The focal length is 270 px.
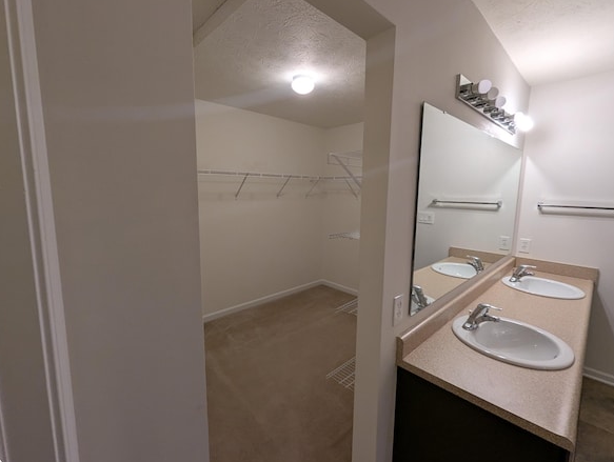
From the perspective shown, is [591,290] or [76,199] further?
[591,290]

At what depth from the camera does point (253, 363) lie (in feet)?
7.66

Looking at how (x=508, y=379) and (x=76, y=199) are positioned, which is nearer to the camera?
(x=76, y=199)

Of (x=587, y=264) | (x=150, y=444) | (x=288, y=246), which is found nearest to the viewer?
(x=150, y=444)

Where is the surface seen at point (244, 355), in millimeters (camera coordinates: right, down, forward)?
(-554, 1107, 2453)

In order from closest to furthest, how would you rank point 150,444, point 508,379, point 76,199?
point 76,199 < point 150,444 < point 508,379

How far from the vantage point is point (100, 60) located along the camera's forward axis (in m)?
0.38

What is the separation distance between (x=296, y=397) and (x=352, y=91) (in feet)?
8.24

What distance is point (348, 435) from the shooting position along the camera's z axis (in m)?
1.68

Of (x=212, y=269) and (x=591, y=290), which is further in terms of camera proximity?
(x=212, y=269)

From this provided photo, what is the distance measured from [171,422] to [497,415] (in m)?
1.00

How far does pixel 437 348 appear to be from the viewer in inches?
47.2

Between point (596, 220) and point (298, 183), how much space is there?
2916mm

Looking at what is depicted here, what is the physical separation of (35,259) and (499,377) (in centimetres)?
137

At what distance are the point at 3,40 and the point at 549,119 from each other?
3073 mm

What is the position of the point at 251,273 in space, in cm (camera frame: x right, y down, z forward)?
(-69, 51, 335)

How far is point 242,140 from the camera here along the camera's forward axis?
9.98ft

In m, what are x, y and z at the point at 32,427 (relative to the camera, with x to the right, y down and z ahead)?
(-0.34, 0.24, 0.34)

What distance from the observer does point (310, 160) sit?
3.79 meters

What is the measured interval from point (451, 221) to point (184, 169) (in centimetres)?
149

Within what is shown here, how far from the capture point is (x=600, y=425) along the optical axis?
175 cm

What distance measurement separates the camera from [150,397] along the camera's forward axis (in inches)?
18.7

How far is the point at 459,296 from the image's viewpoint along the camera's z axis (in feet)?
5.06
